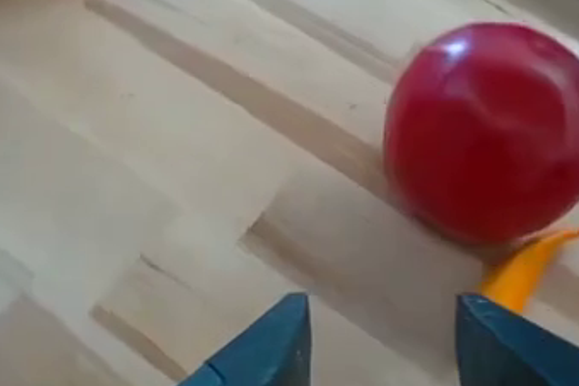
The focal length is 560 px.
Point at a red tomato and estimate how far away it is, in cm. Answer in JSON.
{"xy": [494, 127], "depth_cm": 15.3}
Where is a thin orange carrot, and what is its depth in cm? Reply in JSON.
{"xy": [530, 267], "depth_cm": 18.6}
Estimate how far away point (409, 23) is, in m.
0.23
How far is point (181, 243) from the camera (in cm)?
18.5
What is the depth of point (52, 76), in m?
0.20
